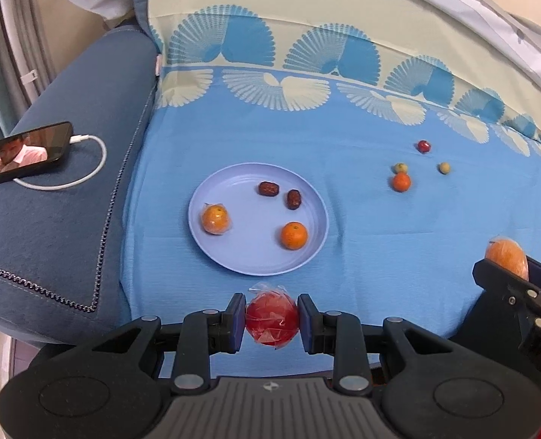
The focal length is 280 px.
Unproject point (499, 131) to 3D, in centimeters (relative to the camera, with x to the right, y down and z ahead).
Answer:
(86.9, -34.9, 76.0)

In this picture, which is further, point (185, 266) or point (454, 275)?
point (454, 275)

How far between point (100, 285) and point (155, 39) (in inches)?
22.92

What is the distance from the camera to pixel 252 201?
17.22 inches

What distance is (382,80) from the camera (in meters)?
0.71

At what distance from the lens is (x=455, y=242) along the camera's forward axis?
444 millimetres

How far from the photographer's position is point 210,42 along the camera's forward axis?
1.888 feet

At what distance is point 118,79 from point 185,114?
180 mm

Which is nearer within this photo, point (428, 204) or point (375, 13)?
point (428, 204)

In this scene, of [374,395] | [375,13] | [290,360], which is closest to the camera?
[374,395]

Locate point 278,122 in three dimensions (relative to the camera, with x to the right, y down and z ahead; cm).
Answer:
(1.6, -20.9, 57.8)

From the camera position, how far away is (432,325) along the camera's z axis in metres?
0.35

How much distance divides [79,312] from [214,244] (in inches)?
8.04

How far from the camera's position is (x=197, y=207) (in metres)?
0.40

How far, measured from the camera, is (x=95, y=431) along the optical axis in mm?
35

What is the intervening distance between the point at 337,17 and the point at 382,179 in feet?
1.48

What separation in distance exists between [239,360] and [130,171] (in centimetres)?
34.3

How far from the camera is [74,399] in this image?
42mm

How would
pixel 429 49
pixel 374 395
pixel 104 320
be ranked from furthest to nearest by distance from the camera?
pixel 429 49 → pixel 104 320 → pixel 374 395

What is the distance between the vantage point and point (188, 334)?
0.274ft

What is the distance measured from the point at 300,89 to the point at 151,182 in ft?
1.47

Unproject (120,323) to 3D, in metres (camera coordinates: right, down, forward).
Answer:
(-0.183, 0.124, 0.288)

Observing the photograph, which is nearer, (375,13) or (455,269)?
(455,269)
